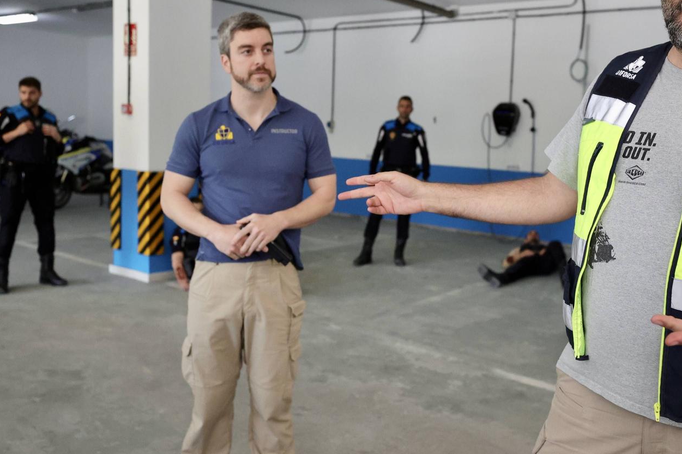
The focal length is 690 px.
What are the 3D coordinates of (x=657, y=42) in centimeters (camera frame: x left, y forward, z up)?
(-390, 816, 228)

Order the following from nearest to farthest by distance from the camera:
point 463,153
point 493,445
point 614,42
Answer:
1. point 493,445
2. point 614,42
3. point 463,153

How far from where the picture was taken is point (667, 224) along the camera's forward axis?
1.12 m

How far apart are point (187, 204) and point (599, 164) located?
4.77 ft

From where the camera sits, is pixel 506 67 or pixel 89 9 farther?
pixel 89 9

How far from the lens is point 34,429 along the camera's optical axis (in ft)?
10.4

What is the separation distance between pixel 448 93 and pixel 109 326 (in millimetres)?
6626

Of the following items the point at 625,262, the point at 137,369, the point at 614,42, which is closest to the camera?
the point at 625,262

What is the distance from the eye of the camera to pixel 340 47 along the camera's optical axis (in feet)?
37.3

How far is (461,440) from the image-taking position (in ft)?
10.1

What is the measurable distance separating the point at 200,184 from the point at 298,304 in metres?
0.54

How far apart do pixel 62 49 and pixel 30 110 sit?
1021 cm

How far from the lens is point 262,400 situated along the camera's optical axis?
2.26 metres

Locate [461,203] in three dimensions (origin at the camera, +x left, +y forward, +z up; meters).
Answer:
(-0.25, 1.42, 0.05)

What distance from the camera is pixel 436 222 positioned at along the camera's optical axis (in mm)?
10288

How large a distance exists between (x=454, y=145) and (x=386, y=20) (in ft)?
7.56

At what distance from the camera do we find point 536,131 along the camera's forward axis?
29.7ft

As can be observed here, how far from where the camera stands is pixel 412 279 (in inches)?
255

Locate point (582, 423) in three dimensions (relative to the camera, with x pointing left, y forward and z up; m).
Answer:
(-0.44, 1.24, -0.36)

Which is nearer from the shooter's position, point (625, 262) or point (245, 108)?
point (625, 262)

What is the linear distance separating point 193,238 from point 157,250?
3097mm

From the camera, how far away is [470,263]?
744cm

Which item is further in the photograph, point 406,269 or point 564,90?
point 564,90
